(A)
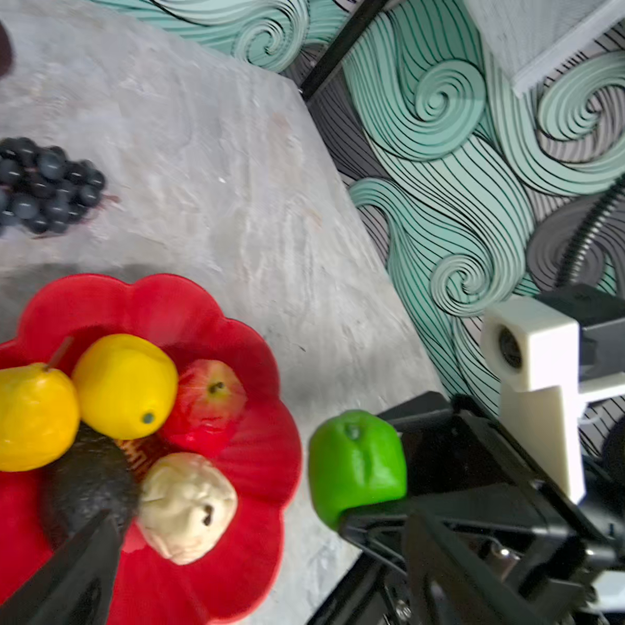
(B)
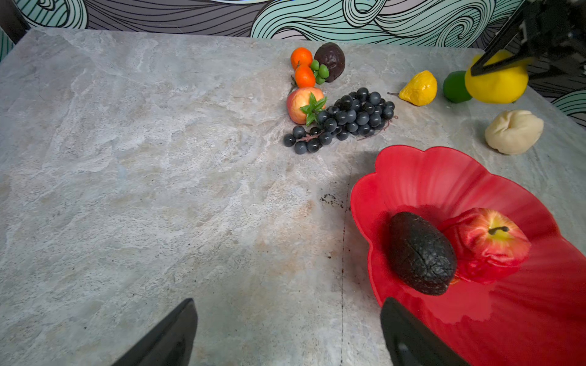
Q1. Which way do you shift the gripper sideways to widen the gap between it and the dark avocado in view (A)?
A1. right

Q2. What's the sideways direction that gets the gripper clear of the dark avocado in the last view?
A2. left

